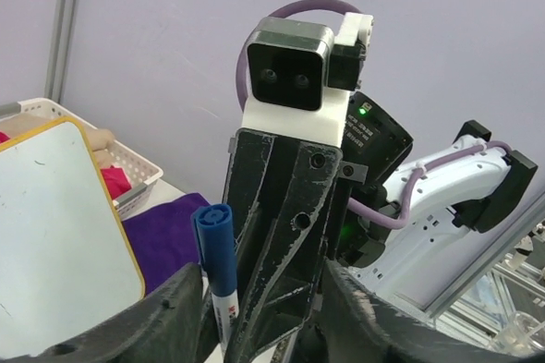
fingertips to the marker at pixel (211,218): 3.4 cm
